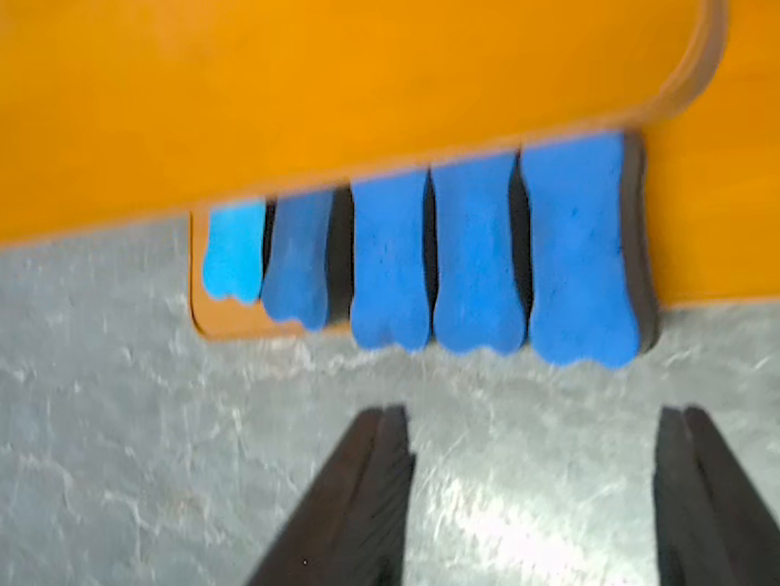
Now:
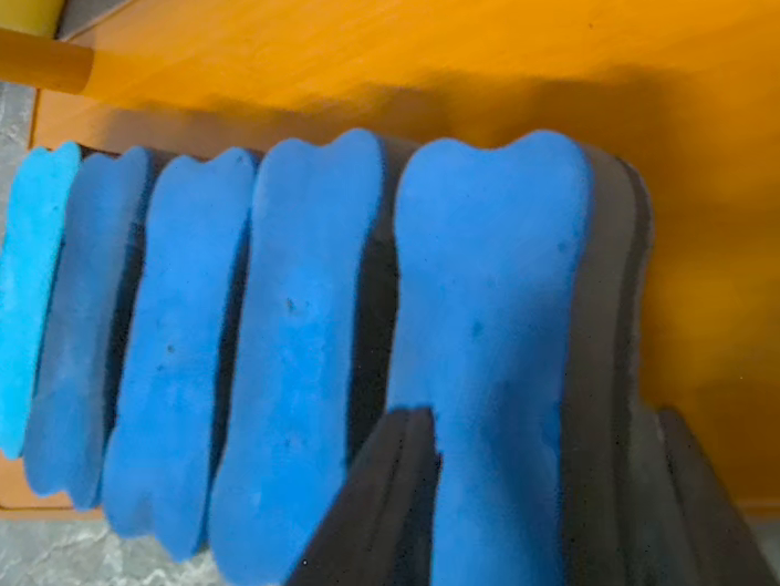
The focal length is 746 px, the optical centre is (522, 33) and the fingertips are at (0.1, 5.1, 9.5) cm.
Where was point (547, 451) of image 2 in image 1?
[617, 261]
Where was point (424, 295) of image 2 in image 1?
[546, 203]
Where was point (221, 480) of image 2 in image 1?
[439, 304]
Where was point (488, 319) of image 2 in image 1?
[580, 207]
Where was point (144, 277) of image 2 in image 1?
[357, 214]
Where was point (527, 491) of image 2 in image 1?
[610, 277]
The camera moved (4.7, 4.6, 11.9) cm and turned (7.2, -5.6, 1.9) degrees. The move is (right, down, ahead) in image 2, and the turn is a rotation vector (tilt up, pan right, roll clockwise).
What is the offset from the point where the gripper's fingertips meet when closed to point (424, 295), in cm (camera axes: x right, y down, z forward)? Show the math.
In image 1: (546, 203)
Lens distortion: small
Without the rotation = (546, 203) rotated by (-7.2, 5.6, -1.9) degrees = (629, 305)
Shift in x = 629 - 424 = 205 px
Pixels from centre = 629 - 522 = 107 px
Depth = (focal length · move right - pixels from centre · move ahead) / shift = (746 · 4.7 - 107 · 11.9) / 205 = (3506.2 - 1273.3) / 205 = 2232.9 / 205 = 10.9 cm
Right of the camera ≈ -1.4 cm
Down from the camera ≈ 3.6 cm
Offset = (right, down, depth) - fingertips = (-1.4, 3.6, 10.9) - (0.1, 5.1, 9.5) = (-1.5, -1.5, 1.4) cm
If I closed now, would that point be between the fingertips? no
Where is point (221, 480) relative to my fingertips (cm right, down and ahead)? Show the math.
In image 1: (439, 304)
Lens distortion: small
Without the rotation = (439, 304) rotated by (-7.2, 5.6, -1.9) degrees = (521, 415)
Shift in x = 521 - 221 = 300 px
Pixels from centre = 521 - 522 = -1 px
Depth = (focal length · move right - pixels from centre · move ahead) / shift = (746 · 4.7 - (-1) · 11.9) / 300 = (3506.2 - (-11.9)) / 300 = 3518.1 / 300 = 11.7 cm
Right of the camera ≈ -4.7 cm
Down from the camera ≈ 6.6 cm
Offset = (right, down, depth) - fingertips = (-4.7, 6.6, 11.7) - (0.1, 5.1, 9.5) = (-4.8, 1.5, 2.2) cm
If I closed now, would that point be between the fingertips? no
